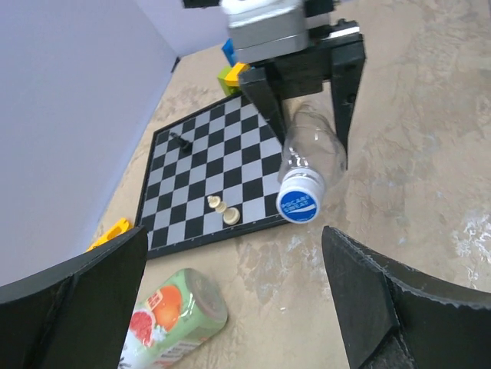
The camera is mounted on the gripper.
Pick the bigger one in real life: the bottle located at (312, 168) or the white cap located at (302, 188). The bottle.
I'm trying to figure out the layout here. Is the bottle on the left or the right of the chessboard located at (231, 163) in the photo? Right.
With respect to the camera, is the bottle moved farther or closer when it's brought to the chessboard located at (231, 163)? Farther.
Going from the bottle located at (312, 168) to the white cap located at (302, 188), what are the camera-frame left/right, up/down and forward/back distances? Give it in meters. Left by 0.011 m, then down by 0.014 m, then back by 0.020 m.
